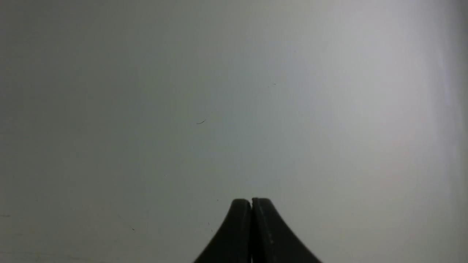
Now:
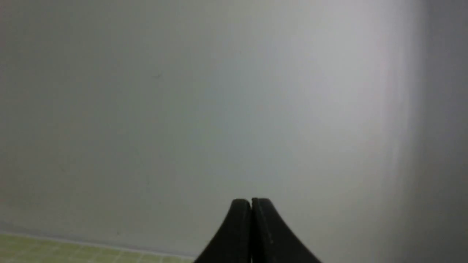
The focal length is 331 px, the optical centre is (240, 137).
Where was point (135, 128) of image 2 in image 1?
[188, 176]
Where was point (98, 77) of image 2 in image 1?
[149, 136]
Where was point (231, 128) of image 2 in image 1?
[277, 160]
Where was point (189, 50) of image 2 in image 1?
[225, 95]
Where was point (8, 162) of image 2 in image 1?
[82, 226]
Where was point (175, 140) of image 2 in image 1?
[226, 181]
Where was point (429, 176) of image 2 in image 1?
out of view
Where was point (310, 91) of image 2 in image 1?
[350, 111]
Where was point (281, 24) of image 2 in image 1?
[308, 53]
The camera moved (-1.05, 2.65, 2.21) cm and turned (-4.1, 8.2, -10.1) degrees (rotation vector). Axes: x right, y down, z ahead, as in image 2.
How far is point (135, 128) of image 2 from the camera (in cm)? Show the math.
In image 1: (188, 176)
Lens distortion: small
With the camera's turn undone = (188, 176) rotated by (4.1, -8.2, 10.1) degrees = (134, 139)
Disparity in y = 139 - 128 = 11 px
Pixels from centre = 139 - 137 = 2 px
Depth = (focal length * move down - pixels from centre * move ahead) / disparity = (331 * 2.65 - 2 * 2.21) / 11 = (877.15 - 4.42) / 11 = 872.73 / 11 = 79.3 cm
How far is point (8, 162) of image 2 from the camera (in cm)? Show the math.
In image 1: (82, 226)
Lens distortion: small
With the camera's turn undone = (82, 226) rotated by (4.1, -8.2, 10.1) degrees = (10, 172)
Disparity in y = 172 - 162 = 10 px
Pixels from centre = 172 - 137 = 35 px
Depth = (focal length * move down - pixels from centre * move ahead) / disparity = (331 * 2.65 - 35 * 2.21) / 10 = (877.15 - 77.35) / 10 = 799.8 / 10 = 80.0 cm
